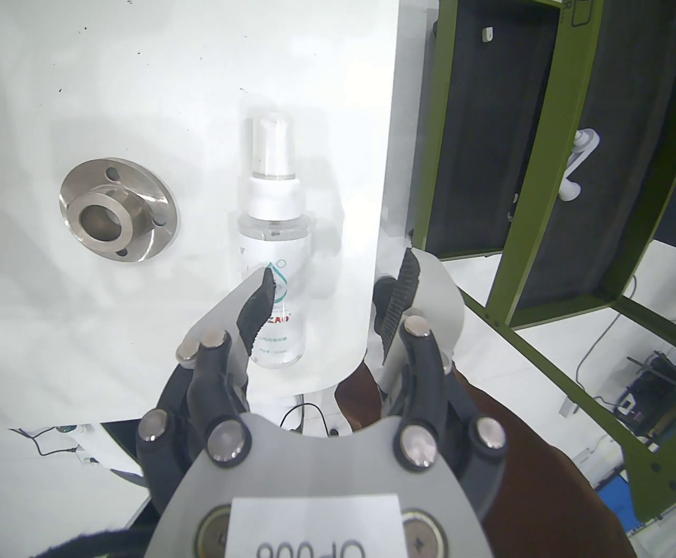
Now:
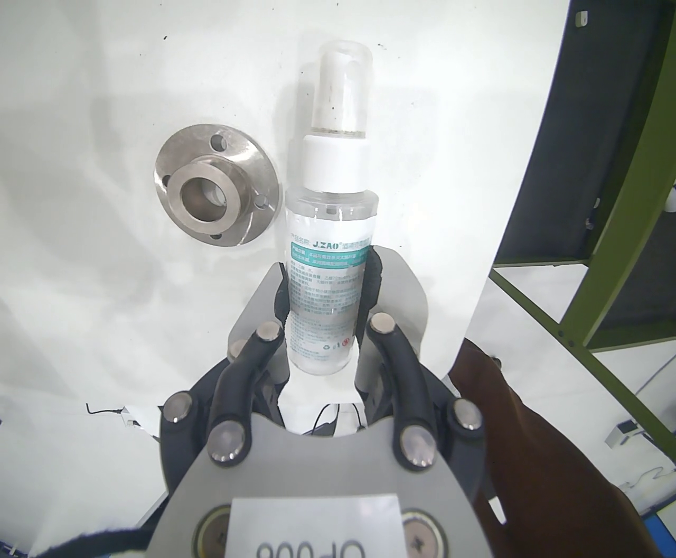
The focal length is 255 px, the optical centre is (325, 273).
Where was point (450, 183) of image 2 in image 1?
[324, 194]
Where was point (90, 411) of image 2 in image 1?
[41, 452]
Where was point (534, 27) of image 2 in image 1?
[369, 67]
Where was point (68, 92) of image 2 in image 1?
out of view
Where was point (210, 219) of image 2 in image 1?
[109, 239]
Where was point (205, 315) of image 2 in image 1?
[124, 327]
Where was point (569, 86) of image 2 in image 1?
[480, 97]
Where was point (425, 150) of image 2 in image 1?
[297, 170]
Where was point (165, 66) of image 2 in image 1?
[62, 113]
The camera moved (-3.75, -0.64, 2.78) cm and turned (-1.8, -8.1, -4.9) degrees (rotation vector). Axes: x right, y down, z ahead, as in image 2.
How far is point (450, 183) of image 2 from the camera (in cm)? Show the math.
In image 1: (324, 194)
Lens distortion: small
Corrected for the turn = (324, 194) rotated by (1.8, 8.1, 4.9) degrees = (368, 186)
Parallax in x = 368 - 450 = -82 px
Pixels from centre = 368 - 325 = 43 px
Depth = (focal length * move right - pixels from centre * move ahead) / parallax = (255 * (-3.75) - 43 * 2.78) / (-82) = (-956.25 - 119.54) / (-82) = -1075.79 / (-82) = 13.1 cm
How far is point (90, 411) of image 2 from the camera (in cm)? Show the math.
In image 1: (41, 452)
Lens distortion: too large to triangulate
Depth ~ 118.7 cm
